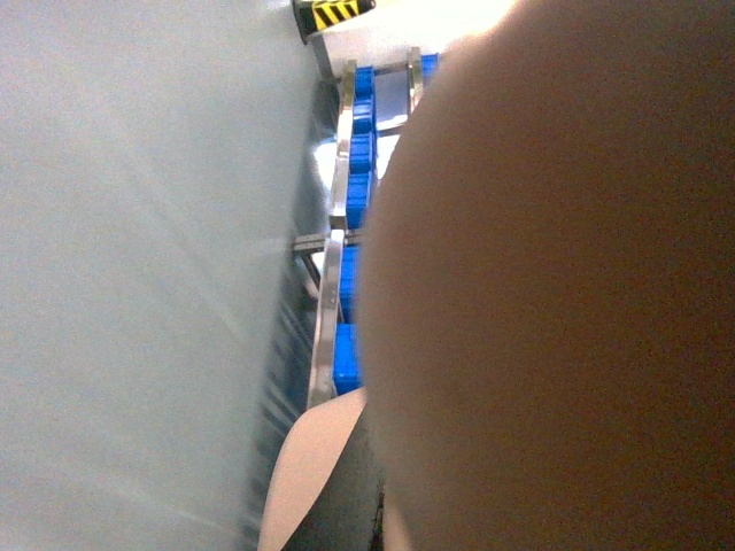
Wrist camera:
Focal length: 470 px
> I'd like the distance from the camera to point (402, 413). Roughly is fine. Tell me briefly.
Somewhere near 62 millimeters.
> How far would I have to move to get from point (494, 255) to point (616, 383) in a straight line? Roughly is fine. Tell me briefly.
approx 18 millimeters
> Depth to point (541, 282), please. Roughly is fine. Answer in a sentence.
I'd estimate 49 millimeters.
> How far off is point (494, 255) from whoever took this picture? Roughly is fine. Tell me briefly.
Around 52 millimeters.
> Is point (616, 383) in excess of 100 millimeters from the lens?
Nope.
